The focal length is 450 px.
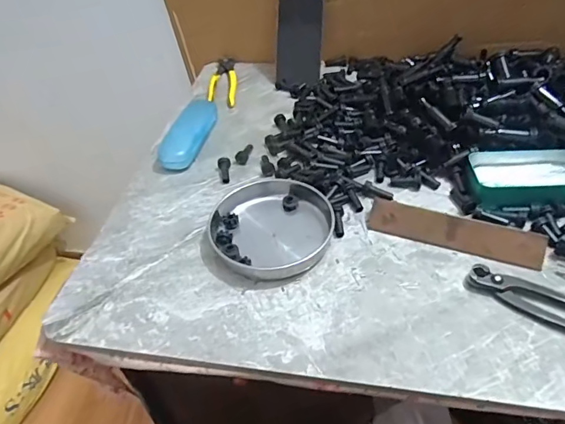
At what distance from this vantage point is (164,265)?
0.512 m

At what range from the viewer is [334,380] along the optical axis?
1.319ft

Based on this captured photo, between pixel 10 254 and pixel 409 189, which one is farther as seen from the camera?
pixel 10 254

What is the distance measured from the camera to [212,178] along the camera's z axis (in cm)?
62.3

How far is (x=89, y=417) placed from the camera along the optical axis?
45.42 inches

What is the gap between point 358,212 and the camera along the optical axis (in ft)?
1.799

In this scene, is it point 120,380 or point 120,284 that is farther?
point 120,380

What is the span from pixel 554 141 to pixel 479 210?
13.5 centimetres

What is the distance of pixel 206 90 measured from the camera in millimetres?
805

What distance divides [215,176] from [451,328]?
1.170ft

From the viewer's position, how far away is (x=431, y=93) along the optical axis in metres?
0.659

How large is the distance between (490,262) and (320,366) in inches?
8.52

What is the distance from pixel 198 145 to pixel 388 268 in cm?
32.3

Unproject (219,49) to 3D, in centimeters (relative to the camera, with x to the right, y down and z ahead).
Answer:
(-12.2, -31.6, 88.3)

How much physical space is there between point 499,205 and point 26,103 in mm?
1500

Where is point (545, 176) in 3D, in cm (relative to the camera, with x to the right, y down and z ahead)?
(33.5, -4.5, 58.0)

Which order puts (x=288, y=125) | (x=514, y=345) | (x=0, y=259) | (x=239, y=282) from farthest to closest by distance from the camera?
1. (x=0, y=259)
2. (x=288, y=125)
3. (x=239, y=282)
4. (x=514, y=345)

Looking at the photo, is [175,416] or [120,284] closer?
[120,284]

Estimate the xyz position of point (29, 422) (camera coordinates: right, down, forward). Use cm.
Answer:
(-63.9, 53.2, 115.0)

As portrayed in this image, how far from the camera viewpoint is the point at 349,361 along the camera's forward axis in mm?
411

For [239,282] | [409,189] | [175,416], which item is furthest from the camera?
[175,416]

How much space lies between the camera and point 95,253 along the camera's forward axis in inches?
21.11
